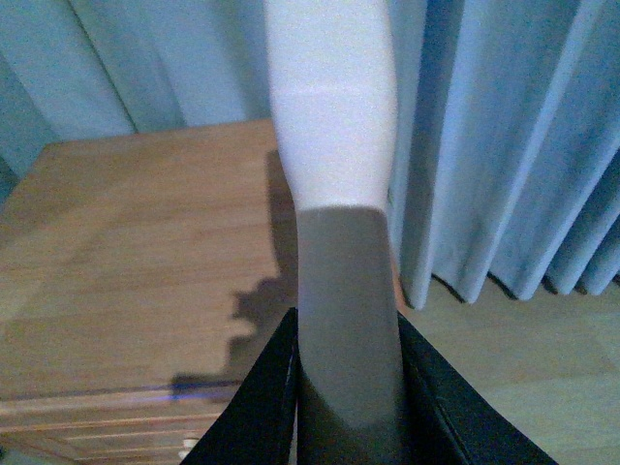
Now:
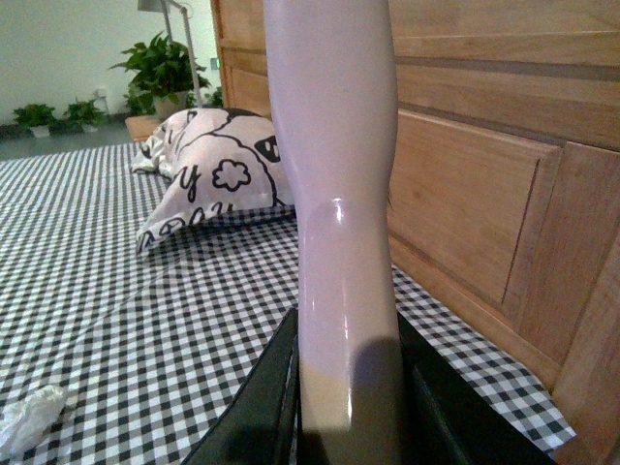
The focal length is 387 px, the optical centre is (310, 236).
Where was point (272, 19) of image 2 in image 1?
moved
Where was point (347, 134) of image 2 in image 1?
moved
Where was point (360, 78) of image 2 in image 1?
moved
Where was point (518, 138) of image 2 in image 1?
out of view
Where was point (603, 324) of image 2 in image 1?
out of view
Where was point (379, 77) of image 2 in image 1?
moved
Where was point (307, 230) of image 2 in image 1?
moved
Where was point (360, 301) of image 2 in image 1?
moved
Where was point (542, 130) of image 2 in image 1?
out of view
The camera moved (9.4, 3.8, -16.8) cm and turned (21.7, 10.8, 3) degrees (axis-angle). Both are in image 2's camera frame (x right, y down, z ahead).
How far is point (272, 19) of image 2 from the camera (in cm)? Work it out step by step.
Match in image 1: it moved, so can't triangulate
Estimated depth: about 11.1 cm
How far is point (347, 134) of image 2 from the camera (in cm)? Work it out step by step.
Match in image 1: it moved, so can't triangulate
Estimated depth: about 9.9 cm
